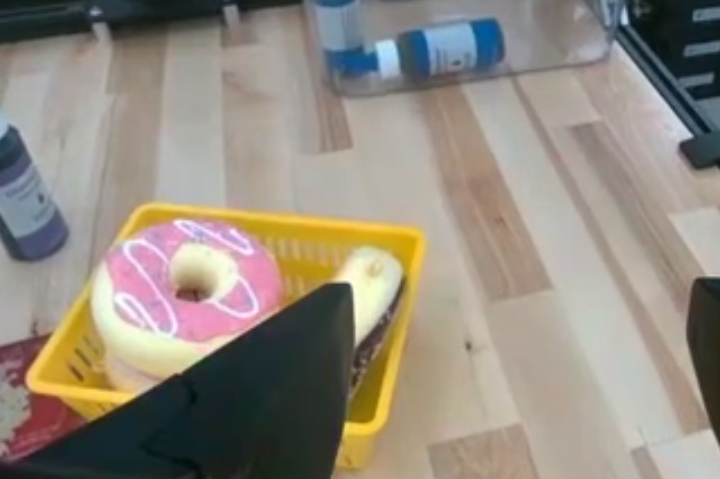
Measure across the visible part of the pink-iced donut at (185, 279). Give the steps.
Actual size ≈ 7.8 cm
Edges: (103, 337), (255, 241)
Apparent size = √((255 − 103)² + (337 − 241)²) = 180 px
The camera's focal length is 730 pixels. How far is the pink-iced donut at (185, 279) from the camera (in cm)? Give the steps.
Depth = focal length × actual size / apparent size = 730 × 7.8 / 180 = 31.6 cm
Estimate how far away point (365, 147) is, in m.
0.510
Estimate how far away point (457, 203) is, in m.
0.466
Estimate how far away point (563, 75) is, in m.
0.576
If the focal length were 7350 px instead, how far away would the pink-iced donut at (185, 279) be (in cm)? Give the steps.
Depth = focal length × actual size / apparent size = 7350 × 7.8 / 180 = 318.5 cm
